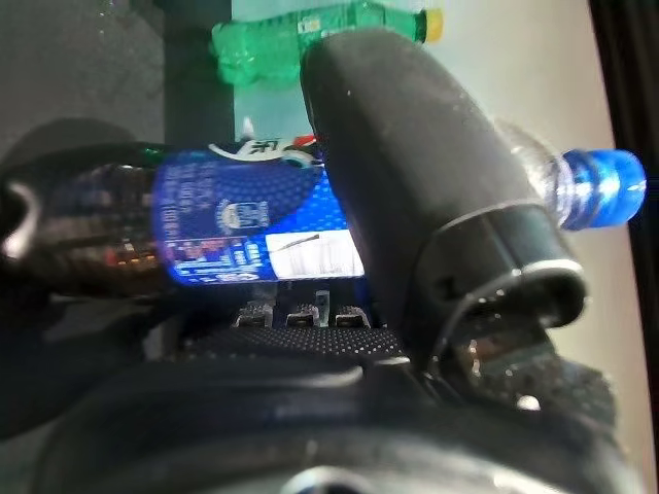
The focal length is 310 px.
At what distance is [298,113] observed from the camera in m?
0.324

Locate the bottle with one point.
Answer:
[238, 231]

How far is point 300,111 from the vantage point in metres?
0.324

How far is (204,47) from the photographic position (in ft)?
0.976

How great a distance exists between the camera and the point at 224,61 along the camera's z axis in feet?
1.020

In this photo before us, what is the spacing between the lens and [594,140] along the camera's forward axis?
30.2 cm

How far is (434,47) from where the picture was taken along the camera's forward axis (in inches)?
12.44

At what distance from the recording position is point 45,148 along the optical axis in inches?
5.60
